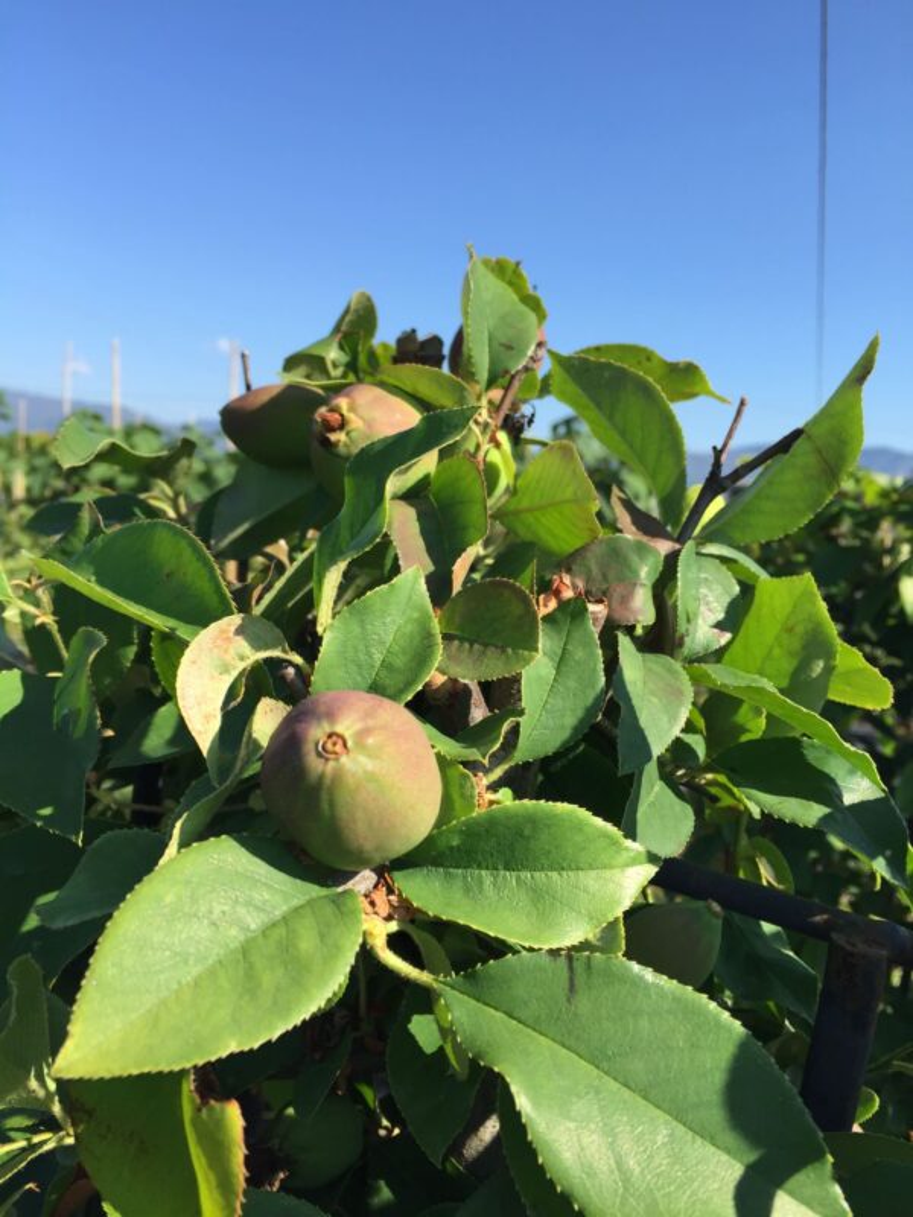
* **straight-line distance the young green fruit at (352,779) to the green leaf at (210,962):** 1.8 inches
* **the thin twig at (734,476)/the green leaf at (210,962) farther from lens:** the thin twig
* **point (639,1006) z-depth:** 12.2 inches
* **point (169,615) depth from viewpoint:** 14.6 inches
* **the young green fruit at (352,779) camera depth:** 12.0 inches
